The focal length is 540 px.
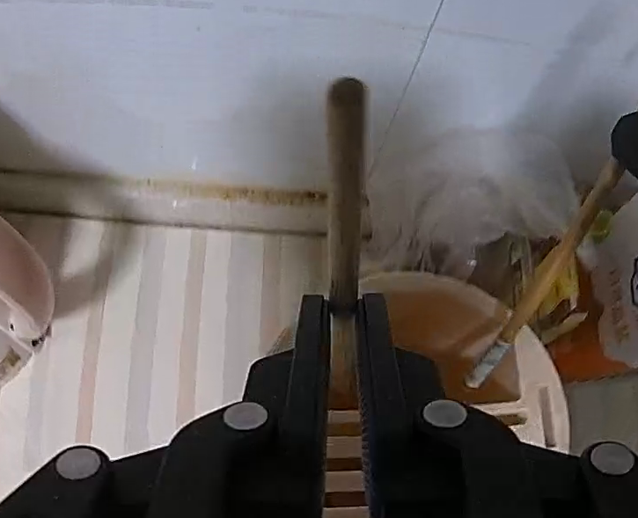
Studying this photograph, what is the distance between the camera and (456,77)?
0.305 meters

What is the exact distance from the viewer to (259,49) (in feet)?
0.930

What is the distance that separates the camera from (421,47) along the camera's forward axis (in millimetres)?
283

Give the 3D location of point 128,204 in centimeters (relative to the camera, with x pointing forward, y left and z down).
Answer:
(42.7, 15.9, -4.1)

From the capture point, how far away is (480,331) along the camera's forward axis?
0.782ft

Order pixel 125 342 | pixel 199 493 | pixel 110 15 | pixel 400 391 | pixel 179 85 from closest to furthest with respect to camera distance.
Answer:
pixel 199 493 → pixel 400 391 → pixel 110 15 → pixel 179 85 → pixel 125 342

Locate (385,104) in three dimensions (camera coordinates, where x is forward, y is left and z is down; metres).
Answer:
(0.329, -0.042, -0.097)

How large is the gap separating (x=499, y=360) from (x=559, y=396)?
3.6 cm

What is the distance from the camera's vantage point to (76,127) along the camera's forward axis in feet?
1.142

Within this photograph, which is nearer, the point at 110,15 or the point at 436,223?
the point at 110,15

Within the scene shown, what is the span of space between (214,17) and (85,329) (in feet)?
0.884

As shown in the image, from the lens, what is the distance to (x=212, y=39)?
276 mm

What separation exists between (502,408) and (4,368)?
13.67 inches

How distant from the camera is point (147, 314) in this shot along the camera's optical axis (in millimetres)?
418

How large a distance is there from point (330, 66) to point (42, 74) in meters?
0.184

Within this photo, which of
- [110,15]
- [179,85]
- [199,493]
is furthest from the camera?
[179,85]

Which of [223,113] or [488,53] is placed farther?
[223,113]

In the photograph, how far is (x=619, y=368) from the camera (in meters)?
0.348

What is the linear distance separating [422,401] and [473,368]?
0.486 ft

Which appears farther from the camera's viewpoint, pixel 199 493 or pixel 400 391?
pixel 400 391

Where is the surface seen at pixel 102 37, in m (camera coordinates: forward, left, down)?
(0.270, 0.125, -0.121)

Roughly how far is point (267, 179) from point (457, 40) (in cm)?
19.1

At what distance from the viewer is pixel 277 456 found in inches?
3.22
